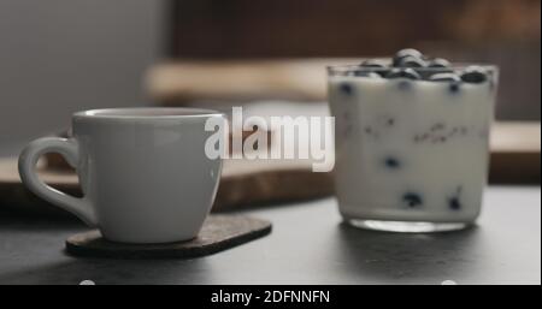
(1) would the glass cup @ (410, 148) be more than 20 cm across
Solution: no
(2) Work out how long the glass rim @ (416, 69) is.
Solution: 8 cm
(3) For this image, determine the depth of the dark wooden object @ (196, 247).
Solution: 65 cm
